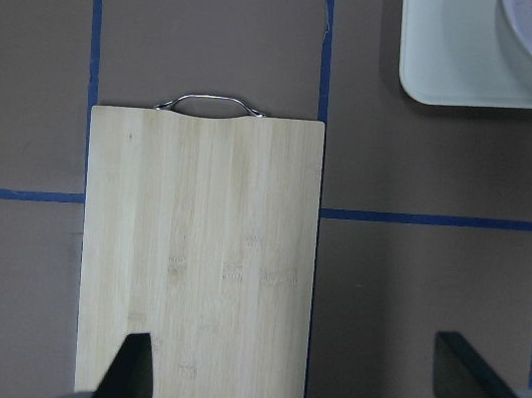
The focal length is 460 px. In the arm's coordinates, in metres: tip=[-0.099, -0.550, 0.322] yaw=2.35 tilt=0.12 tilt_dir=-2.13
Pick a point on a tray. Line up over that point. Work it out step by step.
Tray: at (464, 58)
Where the gripper would land: (276, 235)
Offset right in the picture ≈ 0.194 m
Offset up in the picture ≈ 0.178 m
Picture right, in the arm's axes = (cos(yaw), sin(yaw)) = (cos(2.35), sin(2.35)) = (-0.703, 0.711)
Picture up, in the arm's axes = (-sin(yaw), cos(yaw)) = (-0.711, -0.703)
Move = offset right * picture right + offset up * picture up = 0.194 * (-0.703, 0.711) + 0.178 * (-0.711, -0.703) = (-0.263, 0.013) m
Target = tip + move = (-0.099, -0.550) + (-0.263, 0.013) = (-0.362, -0.537) m
Length of the move = sqrt((-0.263)^2 + 0.013^2) = 0.263 m
Lined up already (within 0.02 m)? 0.263 >= 0.02, so no
